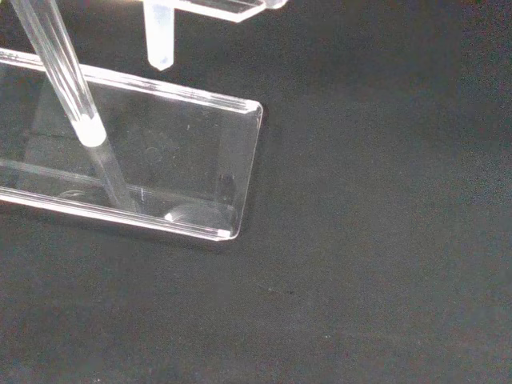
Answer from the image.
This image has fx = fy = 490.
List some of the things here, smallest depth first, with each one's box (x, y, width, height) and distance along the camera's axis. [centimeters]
- clear glass tube: [11, 0, 126, 211], 20.1 cm
- clear plastic box: [0, 49, 262, 192], 30.7 cm

